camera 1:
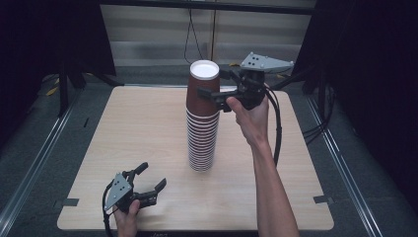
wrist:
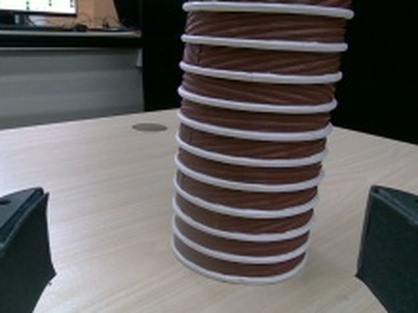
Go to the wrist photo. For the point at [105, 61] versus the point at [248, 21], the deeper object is the point at [105, 61].
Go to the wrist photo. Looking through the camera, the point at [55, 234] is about 10 inches away.
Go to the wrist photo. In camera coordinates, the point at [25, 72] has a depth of 59 inches.
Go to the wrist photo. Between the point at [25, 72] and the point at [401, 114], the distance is 49 inches.
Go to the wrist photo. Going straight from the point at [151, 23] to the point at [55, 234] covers 51 inches.
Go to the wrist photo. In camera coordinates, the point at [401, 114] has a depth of 34 inches.
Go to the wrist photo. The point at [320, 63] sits 8 inches from the camera.
